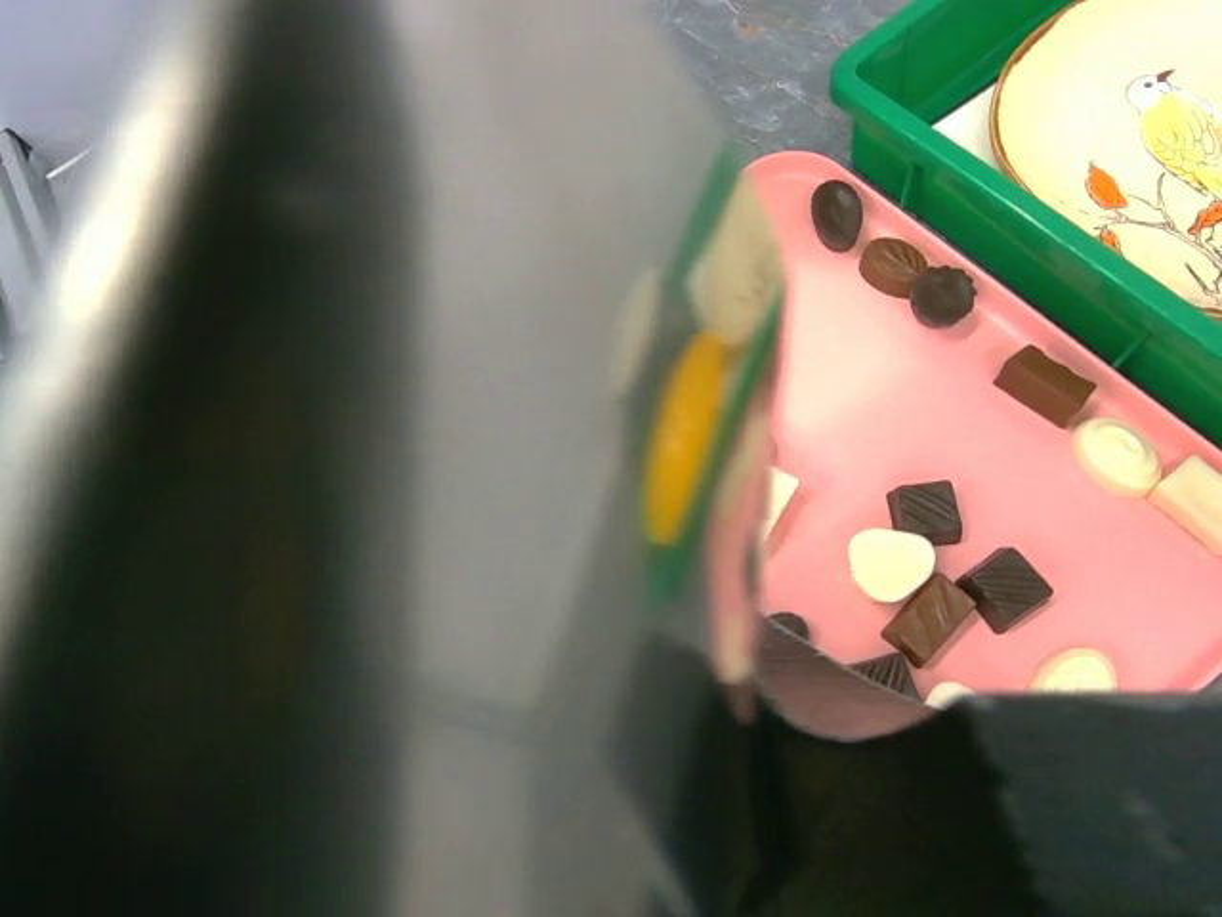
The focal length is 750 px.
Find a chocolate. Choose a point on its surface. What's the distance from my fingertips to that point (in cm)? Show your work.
Where the fingertips would meet: at (598, 565), depth ≈ 14.9 cm
Chocolate: at (1007, 587), depth ≈ 30.0 cm
Forward = object depth − fingertip depth = 30.0 − 14.9 = 15.1 cm
Right of the fingertips ≈ 16.4 cm
Down from the fingertips ≈ 3.1 cm
Distance = √(forward² + right² + down²) = √(15.1² + 16.4² + 3.1²) = 22.5 cm
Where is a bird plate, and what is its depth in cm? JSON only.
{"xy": [1104, 119], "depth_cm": 35.6}
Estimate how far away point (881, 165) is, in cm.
37.0
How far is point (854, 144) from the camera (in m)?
0.382
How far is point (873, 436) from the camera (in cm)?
34.2
